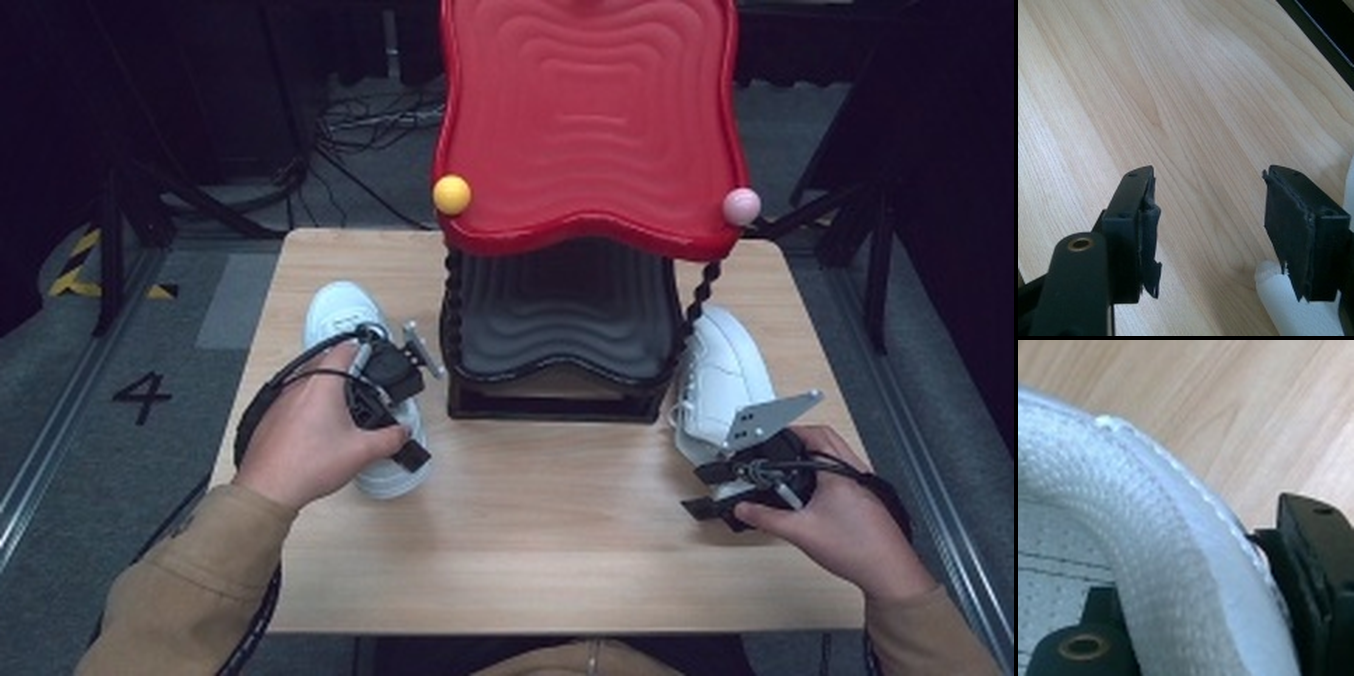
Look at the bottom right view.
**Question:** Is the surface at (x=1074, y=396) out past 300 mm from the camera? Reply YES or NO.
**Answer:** NO

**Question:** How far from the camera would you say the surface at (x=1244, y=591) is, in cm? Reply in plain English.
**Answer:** The camera sees the surface at (x=1244, y=591) at a depth of 8.1 cm.

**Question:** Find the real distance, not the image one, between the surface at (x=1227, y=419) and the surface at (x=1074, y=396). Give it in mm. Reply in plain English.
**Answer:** The distance of the surface at (x=1227, y=419) from the surface at (x=1074, y=396) is about 61 mm.

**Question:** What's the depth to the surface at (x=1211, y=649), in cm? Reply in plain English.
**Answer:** The range from the camera to the surface at (x=1211, y=649) is 7.3 cm.

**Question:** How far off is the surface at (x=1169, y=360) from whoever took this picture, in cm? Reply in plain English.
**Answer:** The distance between the lens and the surface at (x=1169, y=360) is 24.5 cm.

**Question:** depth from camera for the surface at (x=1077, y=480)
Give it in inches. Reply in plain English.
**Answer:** In this image, the depth of the surface at (x=1077, y=480) is roughly 3.7 in.

